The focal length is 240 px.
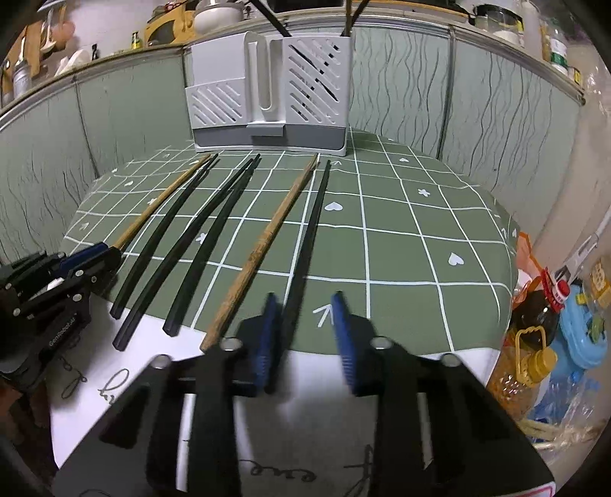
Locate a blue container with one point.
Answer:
[573, 325]

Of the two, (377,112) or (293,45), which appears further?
(377,112)

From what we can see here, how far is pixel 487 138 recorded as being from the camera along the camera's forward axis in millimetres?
408

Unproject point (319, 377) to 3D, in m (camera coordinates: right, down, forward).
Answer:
(0.007, 0.062, 0.098)

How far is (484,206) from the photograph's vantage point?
0.647 feet

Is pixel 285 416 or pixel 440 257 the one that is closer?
pixel 285 416

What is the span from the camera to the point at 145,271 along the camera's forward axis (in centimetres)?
14.7

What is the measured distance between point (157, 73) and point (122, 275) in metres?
0.843

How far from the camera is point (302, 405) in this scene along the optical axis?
0.087m

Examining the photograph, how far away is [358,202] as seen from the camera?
20.5 centimetres

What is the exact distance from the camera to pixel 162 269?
14.7 cm

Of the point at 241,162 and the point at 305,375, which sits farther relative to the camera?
the point at 241,162

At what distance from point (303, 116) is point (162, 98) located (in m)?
0.729

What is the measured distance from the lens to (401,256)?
0.156 m

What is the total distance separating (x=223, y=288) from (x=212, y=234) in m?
0.054

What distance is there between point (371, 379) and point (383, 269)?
0.093 metres

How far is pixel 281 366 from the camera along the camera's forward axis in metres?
0.103

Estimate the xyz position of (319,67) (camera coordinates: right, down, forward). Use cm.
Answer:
(2.0, -21.2, 22.2)
